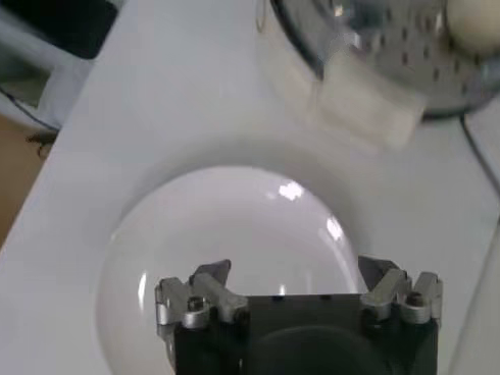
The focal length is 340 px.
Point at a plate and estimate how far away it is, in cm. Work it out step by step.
Position in the image: (234, 234)
Opposite edges: (96, 306), (328, 211)
Size in pixels = sqrt((328 - 96)^2 + (306 - 211)^2) = 251 px
Physical size ≈ 28.7 cm
Distance = focal length * physical size / size in pixels = 340 * 28.7 / 251 = 38.9 cm
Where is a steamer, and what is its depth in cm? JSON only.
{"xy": [438, 61], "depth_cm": 32.6}
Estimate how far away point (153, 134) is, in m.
0.417
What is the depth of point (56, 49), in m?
0.847
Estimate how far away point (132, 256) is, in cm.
39.0
